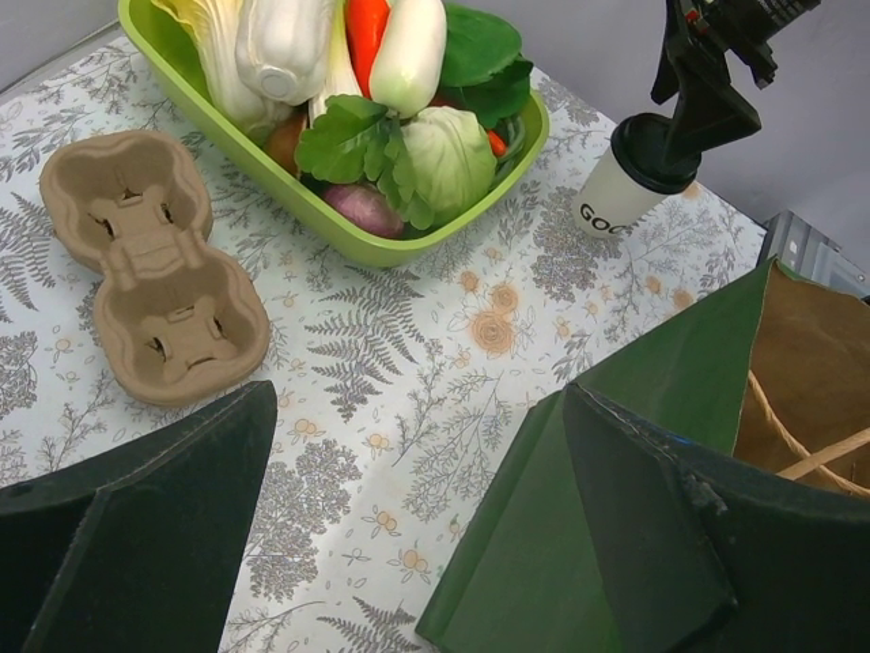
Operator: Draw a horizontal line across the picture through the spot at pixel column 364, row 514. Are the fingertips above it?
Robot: Yes.
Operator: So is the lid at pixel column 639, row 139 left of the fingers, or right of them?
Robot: Right.
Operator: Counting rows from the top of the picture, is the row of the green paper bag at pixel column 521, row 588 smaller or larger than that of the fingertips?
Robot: Larger.
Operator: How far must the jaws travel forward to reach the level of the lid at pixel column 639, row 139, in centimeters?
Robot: About 37.6 centimeters.
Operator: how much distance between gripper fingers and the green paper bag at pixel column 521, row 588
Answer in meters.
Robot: About 0.183 meters.
